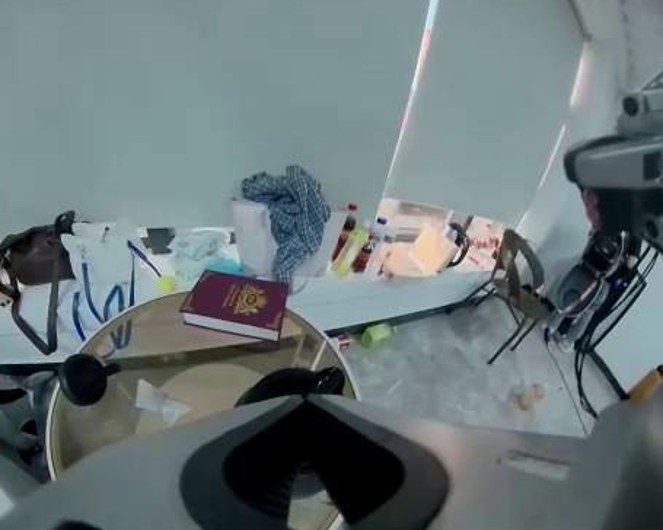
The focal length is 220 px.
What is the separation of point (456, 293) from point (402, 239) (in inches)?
20.98

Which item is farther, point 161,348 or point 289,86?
point 289,86

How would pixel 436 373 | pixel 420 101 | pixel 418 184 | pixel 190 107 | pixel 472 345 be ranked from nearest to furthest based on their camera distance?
pixel 190 107 → pixel 420 101 → pixel 418 184 → pixel 436 373 → pixel 472 345

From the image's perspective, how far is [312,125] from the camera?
639 millimetres

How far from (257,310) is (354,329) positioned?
2.466 ft

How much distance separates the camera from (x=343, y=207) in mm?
843

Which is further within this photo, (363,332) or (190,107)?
(363,332)

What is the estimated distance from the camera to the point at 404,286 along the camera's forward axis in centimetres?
103.4

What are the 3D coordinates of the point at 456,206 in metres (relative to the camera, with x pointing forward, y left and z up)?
(1.178, -0.703, 0.337)

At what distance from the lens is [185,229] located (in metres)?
0.65

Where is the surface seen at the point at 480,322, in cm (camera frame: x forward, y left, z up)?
(157.6, -118.5, -42.2)

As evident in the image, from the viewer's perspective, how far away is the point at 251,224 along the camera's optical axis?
2.061 feet

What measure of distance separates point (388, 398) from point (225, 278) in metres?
0.90

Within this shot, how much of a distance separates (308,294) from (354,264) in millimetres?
224

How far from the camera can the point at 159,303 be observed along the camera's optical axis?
44.2 centimetres

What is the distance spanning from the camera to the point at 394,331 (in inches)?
49.33

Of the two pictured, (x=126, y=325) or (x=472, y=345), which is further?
(x=472, y=345)

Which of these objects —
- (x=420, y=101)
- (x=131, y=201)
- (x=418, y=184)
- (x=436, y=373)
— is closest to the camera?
(x=131, y=201)

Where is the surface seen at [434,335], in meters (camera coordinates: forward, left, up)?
(1.323, -0.669, -0.435)

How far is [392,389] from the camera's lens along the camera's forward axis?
961 mm

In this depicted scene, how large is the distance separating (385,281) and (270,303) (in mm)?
583

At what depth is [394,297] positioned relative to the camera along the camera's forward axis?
3.491 feet

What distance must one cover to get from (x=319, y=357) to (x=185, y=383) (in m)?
0.29
